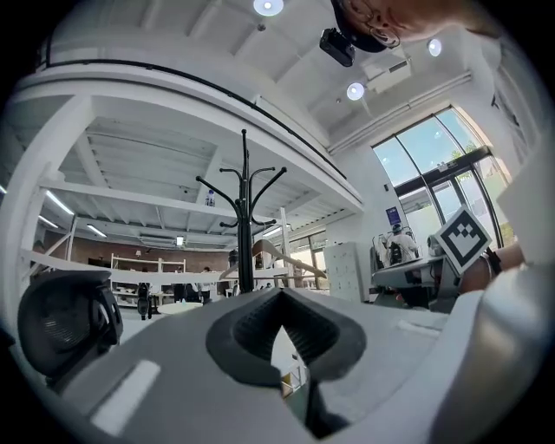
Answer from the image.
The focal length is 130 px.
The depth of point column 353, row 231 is 351 centimeters.
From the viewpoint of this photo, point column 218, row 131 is 98 centimeters away.
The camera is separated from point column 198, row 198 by 197 centimeters.
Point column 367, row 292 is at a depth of 295 centimeters.
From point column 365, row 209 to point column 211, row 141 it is 386 centimeters.
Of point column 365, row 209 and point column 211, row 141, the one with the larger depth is point column 365, row 209.
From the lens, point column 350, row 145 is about 355 centimeters away.
